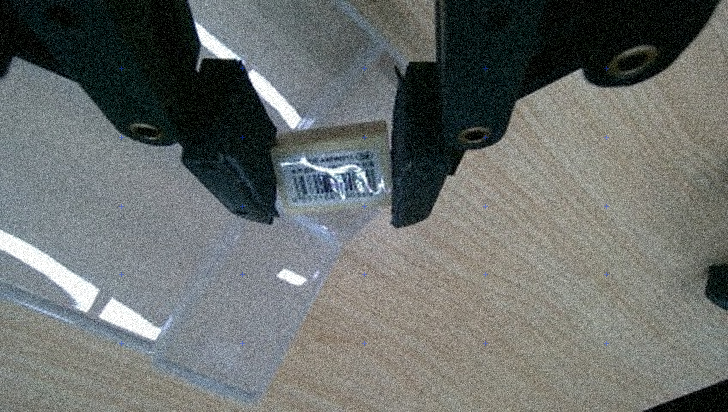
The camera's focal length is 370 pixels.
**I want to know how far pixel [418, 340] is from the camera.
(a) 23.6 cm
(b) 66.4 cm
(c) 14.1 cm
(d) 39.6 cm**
a

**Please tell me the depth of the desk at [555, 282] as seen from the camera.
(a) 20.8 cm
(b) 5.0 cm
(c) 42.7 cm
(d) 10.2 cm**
a

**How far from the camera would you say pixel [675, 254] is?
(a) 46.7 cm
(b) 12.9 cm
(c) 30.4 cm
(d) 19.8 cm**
d

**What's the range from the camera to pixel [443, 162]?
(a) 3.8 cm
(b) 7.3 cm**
b

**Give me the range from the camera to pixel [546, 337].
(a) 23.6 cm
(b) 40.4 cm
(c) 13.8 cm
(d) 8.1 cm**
a

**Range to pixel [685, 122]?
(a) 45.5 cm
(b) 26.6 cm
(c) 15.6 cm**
c

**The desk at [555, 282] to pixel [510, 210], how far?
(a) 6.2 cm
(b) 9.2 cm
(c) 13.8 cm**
a

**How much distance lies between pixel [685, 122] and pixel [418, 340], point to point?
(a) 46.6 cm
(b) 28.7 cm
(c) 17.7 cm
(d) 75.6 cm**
c

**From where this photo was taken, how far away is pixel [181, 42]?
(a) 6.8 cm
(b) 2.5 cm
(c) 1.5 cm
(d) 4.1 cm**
a

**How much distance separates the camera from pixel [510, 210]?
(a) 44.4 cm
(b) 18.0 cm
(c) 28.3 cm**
b

